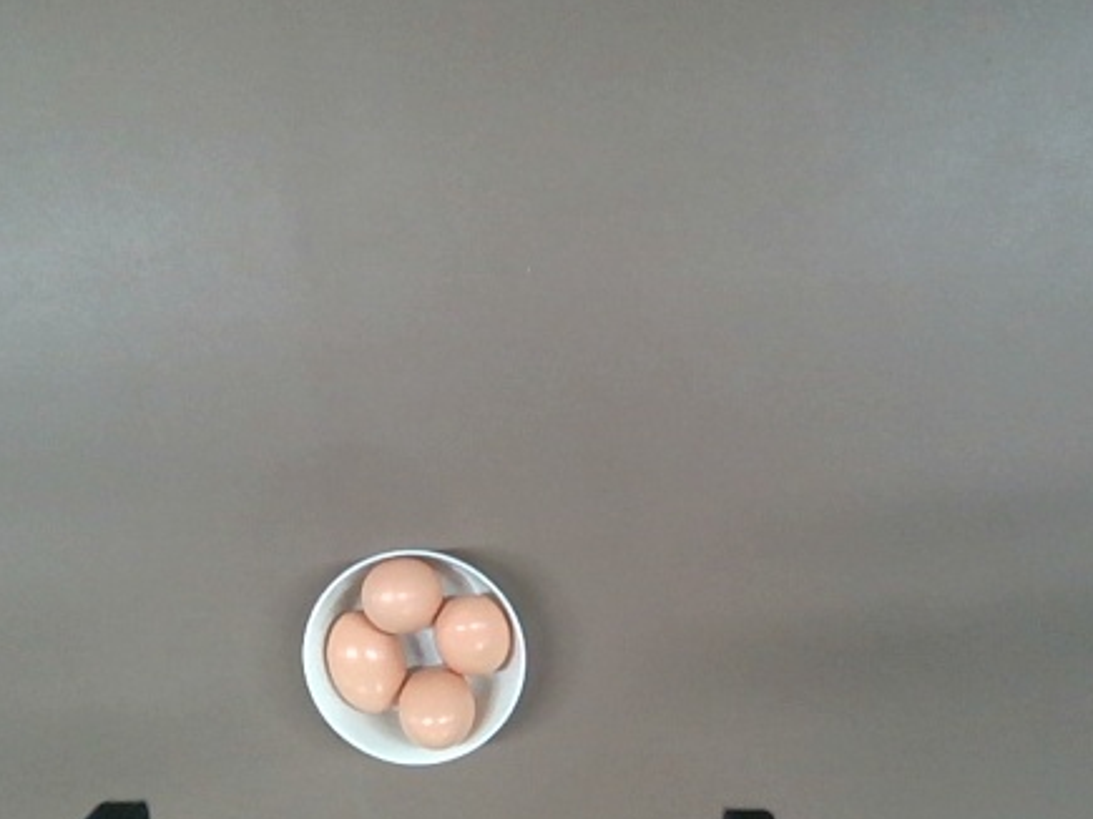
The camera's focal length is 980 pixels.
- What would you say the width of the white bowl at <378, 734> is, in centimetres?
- Somewhere near 12.0 cm.
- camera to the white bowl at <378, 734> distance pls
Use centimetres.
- Somewhere near 53.3 cm.
